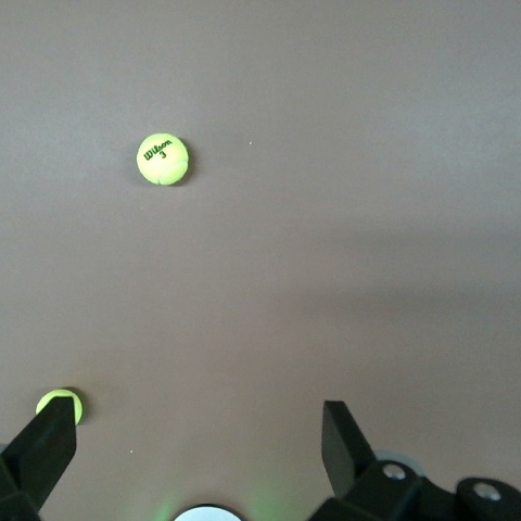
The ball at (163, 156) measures 0.07 metres across.
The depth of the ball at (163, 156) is 0.55 metres.
